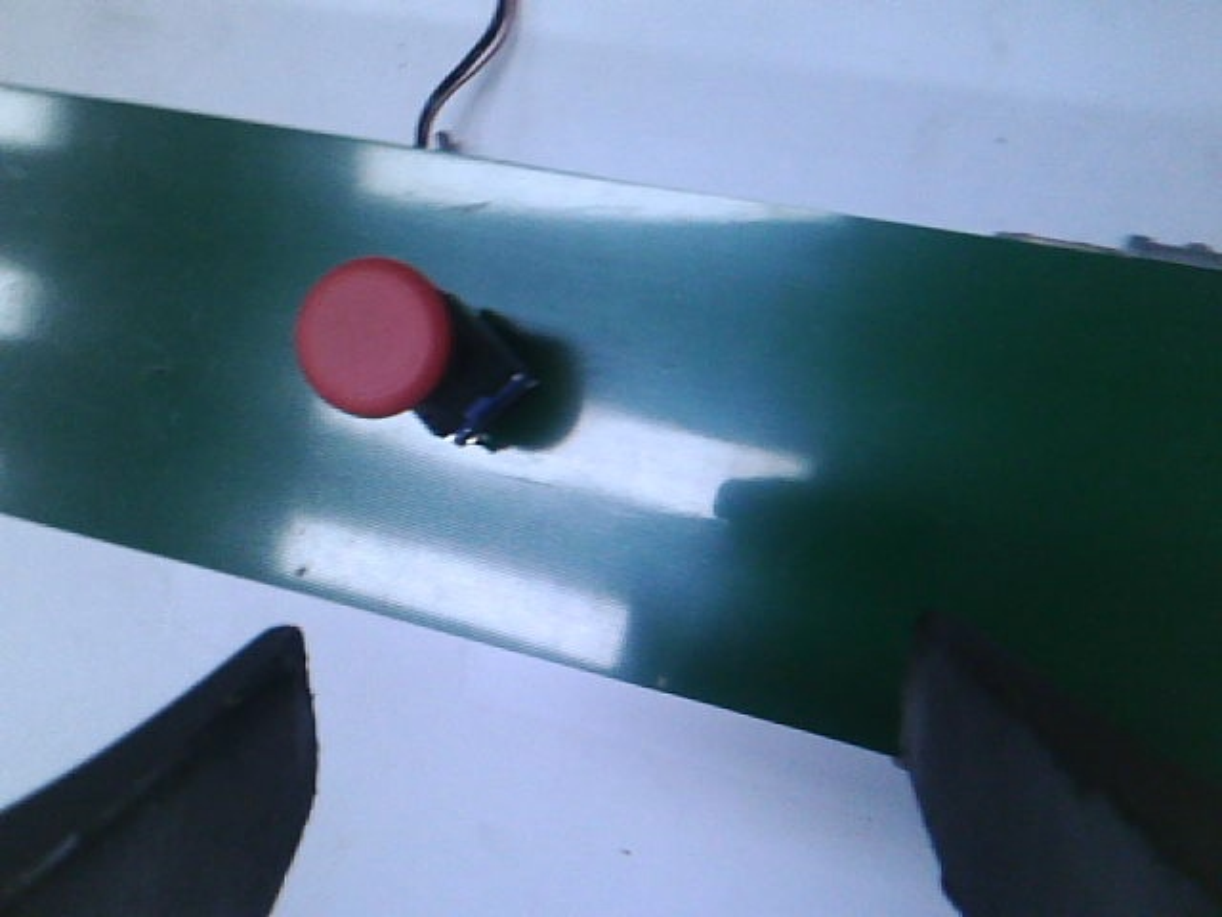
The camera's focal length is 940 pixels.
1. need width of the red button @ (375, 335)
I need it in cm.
Looks like 3.6 cm.
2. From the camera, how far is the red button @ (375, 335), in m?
Looks like 0.217 m.
